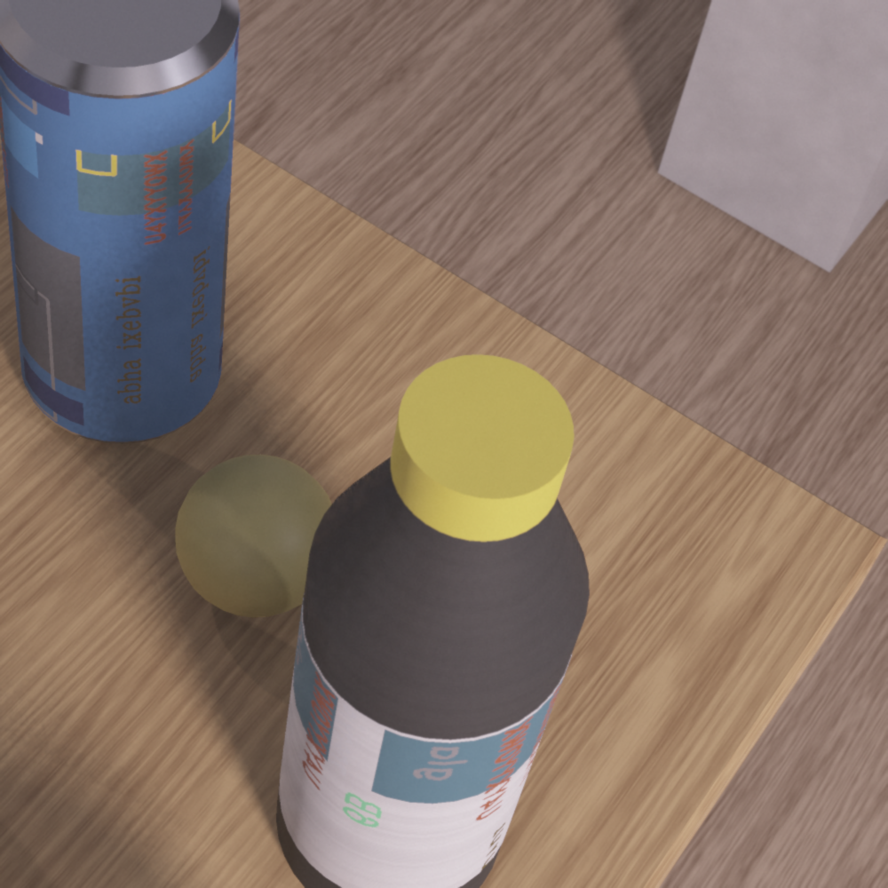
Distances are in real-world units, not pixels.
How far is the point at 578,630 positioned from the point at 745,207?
1300mm

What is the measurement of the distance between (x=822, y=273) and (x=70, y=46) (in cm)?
127.8

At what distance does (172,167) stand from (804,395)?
1167mm

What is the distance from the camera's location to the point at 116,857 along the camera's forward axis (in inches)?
17.29

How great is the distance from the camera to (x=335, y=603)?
1.150 ft

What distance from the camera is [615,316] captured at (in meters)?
1.56

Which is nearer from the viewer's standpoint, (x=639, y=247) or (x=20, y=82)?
(x=20, y=82)

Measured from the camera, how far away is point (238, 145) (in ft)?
1.87

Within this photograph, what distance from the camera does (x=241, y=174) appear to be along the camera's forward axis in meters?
0.56

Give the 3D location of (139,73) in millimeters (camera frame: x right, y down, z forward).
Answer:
(-63, -77, 398)

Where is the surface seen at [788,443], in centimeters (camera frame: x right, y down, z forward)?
(27.0, 0.0, 150.4)

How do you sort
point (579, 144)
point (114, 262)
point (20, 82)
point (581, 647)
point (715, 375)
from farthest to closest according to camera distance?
point (579, 144), point (715, 375), point (581, 647), point (114, 262), point (20, 82)

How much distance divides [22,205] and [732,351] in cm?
116.1

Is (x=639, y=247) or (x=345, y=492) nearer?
(x=345, y=492)

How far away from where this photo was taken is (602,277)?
1.58m

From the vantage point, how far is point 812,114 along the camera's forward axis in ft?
4.95

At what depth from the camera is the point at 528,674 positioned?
13.81 inches
